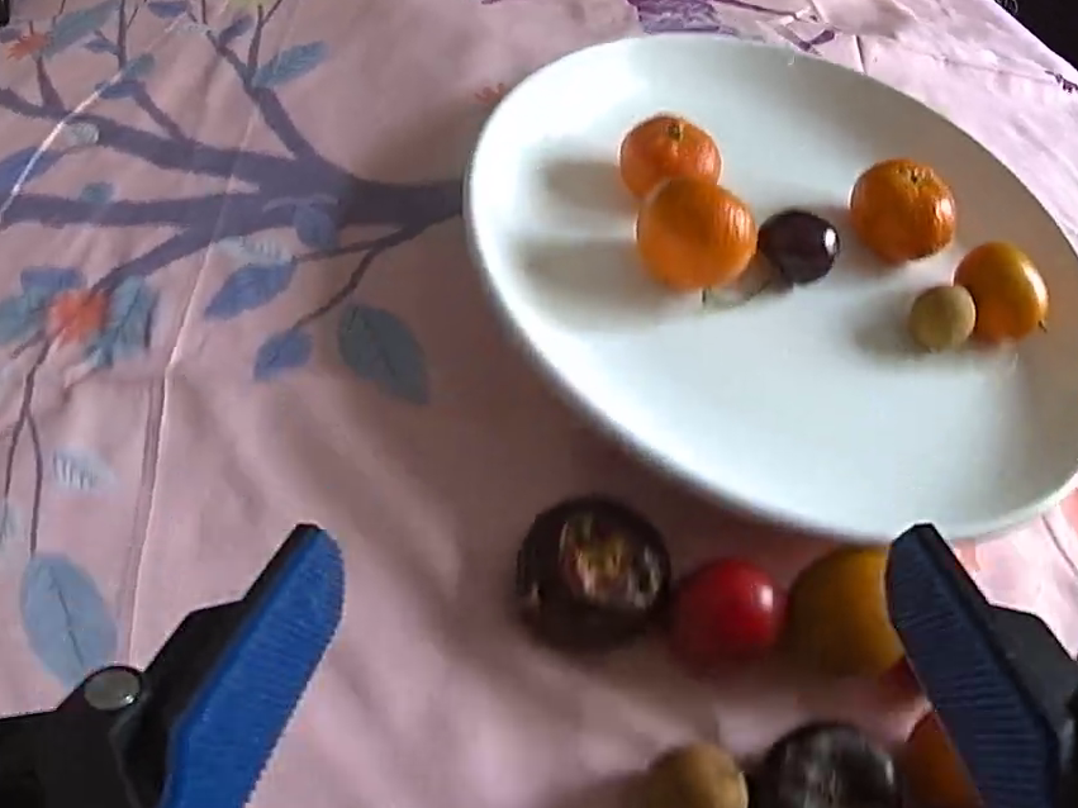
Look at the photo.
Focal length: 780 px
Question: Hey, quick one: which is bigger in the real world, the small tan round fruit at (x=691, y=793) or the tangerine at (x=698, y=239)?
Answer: tangerine

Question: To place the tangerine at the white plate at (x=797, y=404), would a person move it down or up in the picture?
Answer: down

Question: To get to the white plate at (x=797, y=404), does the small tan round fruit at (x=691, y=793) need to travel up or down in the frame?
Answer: up

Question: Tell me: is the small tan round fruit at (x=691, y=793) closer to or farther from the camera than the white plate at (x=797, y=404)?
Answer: closer

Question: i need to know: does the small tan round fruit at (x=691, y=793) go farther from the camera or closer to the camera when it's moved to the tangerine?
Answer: farther

